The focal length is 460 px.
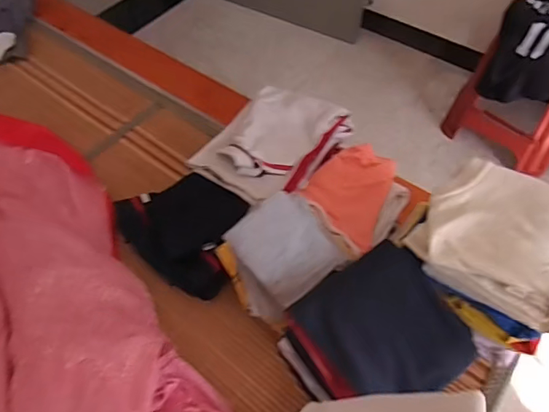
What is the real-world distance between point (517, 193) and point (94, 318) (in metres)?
0.64

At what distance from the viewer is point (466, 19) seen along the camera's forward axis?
1774 mm

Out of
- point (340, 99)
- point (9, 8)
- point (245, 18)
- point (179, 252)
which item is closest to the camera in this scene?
point (179, 252)

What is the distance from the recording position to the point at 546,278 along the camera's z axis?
1.914 feet

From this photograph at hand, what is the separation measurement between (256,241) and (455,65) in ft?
5.15

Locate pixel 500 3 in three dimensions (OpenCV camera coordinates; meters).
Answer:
(0.804, -0.721, 1.666)

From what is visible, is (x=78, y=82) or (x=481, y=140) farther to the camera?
(x=481, y=140)

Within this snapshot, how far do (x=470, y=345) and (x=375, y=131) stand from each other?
4.156 feet

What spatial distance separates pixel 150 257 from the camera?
32.74 inches

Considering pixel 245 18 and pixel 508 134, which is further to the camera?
pixel 245 18

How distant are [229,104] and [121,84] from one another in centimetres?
26.3

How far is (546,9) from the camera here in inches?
53.23

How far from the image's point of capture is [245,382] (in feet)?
2.44

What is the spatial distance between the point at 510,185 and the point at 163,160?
65.3cm

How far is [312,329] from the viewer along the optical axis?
2.035 ft

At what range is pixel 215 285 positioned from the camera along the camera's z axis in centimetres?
80.3

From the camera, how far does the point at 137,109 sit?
107.7 centimetres

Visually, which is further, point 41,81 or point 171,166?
point 41,81

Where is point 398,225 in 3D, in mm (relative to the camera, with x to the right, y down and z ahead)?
(238, 37, 899)

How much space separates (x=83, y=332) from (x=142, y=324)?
0.08 m

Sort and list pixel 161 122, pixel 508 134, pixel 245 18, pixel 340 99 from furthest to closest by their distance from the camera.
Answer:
pixel 245 18 → pixel 340 99 → pixel 508 134 → pixel 161 122

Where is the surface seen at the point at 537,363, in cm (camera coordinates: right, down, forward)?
(67.9, 40.7, 121.2)

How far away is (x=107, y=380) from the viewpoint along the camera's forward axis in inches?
25.38
